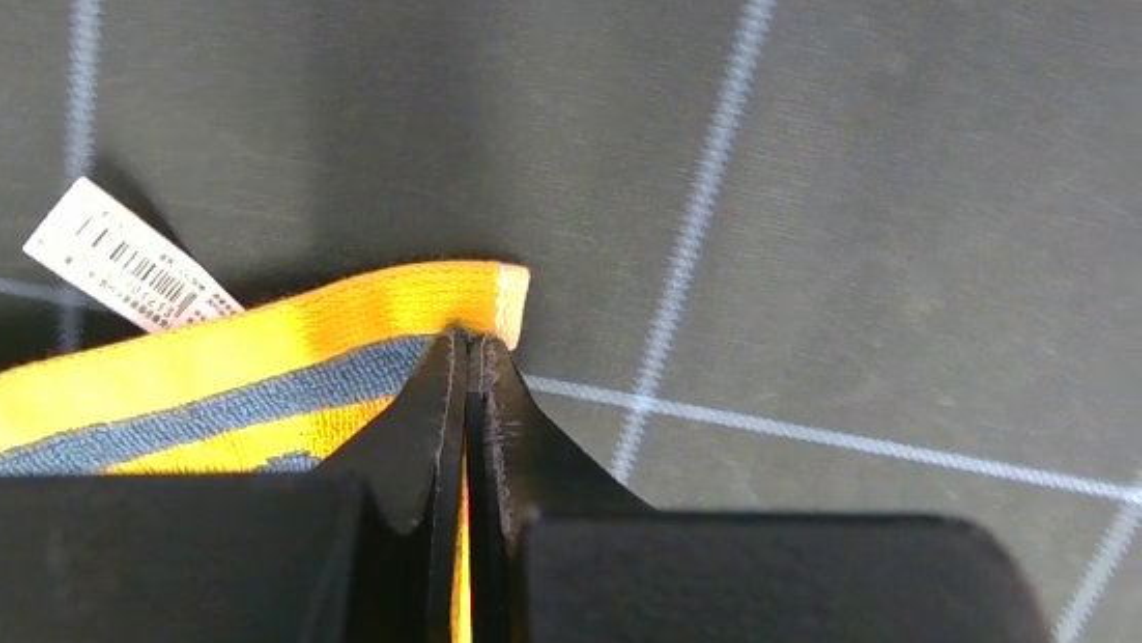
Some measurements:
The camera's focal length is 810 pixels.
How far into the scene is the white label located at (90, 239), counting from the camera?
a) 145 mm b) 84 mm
a
